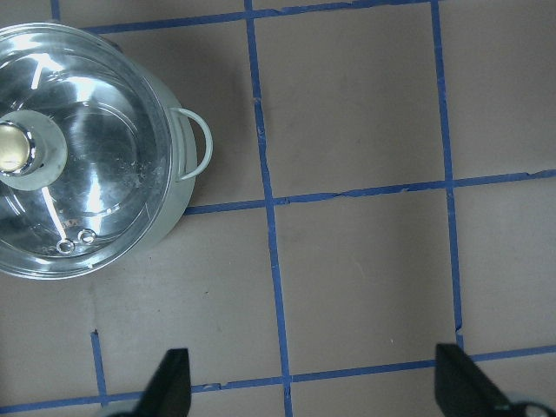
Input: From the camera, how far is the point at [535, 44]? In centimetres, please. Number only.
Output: 51.4
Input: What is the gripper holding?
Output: Nothing
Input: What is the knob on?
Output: The clear pot lid
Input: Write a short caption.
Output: A lidded pot sits on a brown surface marked with a grid of blue lines.
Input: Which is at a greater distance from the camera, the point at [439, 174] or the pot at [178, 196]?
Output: point at [439, 174]
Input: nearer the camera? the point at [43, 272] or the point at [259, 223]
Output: point at [43, 272]
